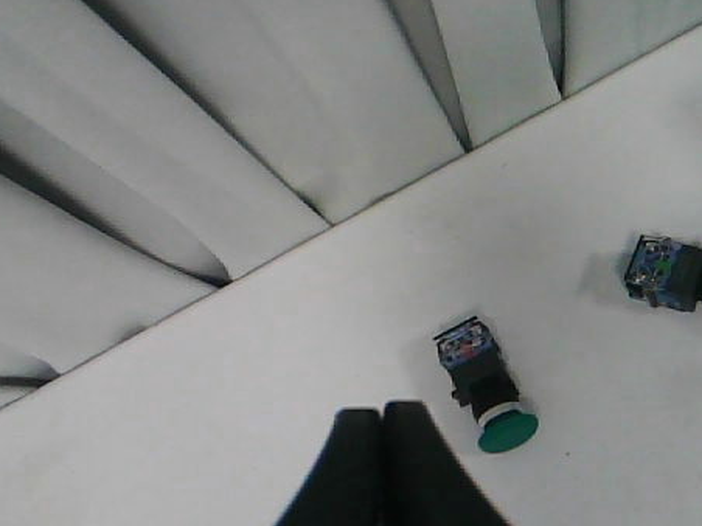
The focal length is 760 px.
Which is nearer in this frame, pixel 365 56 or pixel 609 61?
pixel 365 56

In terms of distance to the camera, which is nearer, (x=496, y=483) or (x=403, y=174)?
(x=496, y=483)

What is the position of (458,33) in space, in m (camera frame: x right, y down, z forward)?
(0.061, -0.131, 0.428)

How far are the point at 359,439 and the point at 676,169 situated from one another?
18.18 inches

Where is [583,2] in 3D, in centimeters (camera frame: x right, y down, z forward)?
(14.1, -15.8, 45.2)

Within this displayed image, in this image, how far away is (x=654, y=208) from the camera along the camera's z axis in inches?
19.47

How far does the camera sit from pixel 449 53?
444mm

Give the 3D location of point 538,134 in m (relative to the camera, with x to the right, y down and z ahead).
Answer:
(0.137, -0.095, 0.551)

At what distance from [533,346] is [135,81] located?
0.289m

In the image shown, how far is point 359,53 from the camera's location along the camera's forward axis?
0.422 metres

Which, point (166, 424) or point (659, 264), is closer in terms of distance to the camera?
point (659, 264)

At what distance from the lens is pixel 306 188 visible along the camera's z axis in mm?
544

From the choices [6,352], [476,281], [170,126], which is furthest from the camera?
[6,352]

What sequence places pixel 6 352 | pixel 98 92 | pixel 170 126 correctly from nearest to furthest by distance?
pixel 98 92, pixel 170 126, pixel 6 352

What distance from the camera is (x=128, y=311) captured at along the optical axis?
586 millimetres

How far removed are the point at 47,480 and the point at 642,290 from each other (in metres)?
0.456

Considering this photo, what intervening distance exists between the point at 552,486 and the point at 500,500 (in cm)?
3.2

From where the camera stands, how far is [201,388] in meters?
0.580

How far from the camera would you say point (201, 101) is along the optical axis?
17.22 inches

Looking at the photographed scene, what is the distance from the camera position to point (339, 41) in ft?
1.337

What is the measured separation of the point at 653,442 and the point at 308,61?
294mm

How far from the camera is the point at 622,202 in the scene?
0.505 meters

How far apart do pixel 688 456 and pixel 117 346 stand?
0.429 meters
